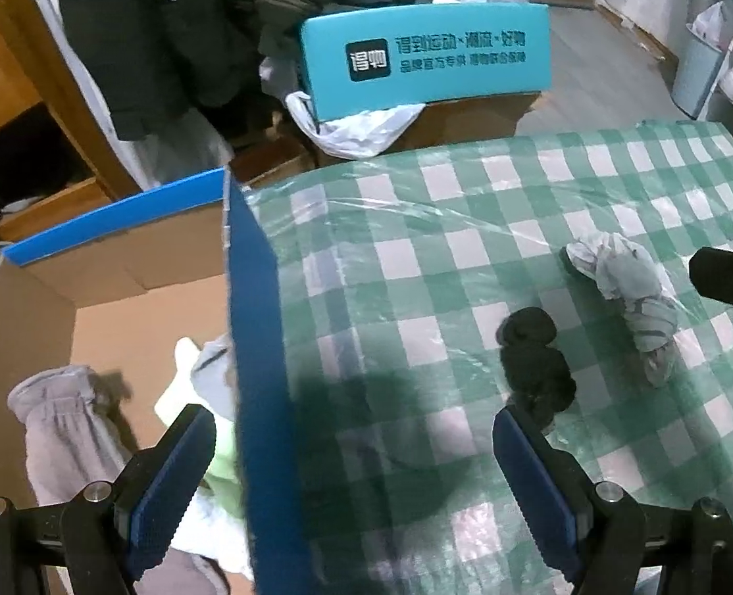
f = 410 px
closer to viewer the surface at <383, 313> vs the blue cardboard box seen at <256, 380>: the blue cardboard box seen at <256, 380>
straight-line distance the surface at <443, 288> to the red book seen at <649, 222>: not in view
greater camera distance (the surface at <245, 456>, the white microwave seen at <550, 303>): not in this picture
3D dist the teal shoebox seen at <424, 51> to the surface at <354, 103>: 11.0 cm
